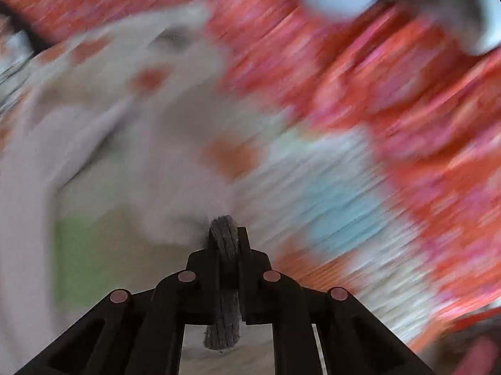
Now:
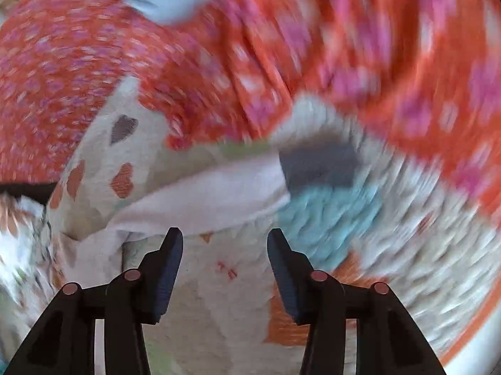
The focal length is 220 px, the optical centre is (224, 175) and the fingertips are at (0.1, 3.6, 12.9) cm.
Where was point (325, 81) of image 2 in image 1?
[389, 131]
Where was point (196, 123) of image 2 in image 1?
[256, 85]
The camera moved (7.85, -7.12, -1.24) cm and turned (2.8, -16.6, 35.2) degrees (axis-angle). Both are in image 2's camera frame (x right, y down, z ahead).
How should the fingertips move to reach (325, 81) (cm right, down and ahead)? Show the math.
Same point in image 1: (389, 131)
Lens distortion: too large to triangulate
Estimated depth ~ 14.7 cm
Right of the camera ~ 7.8 cm
Down from the camera ~ -7.3 cm
Offset = (right, down, depth) - fingertips = (7.8, -7.3, 14.7) - (0.1, 3.6, 12.9) = (7.7, -10.9, 1.8) cm
Between the fingers? no
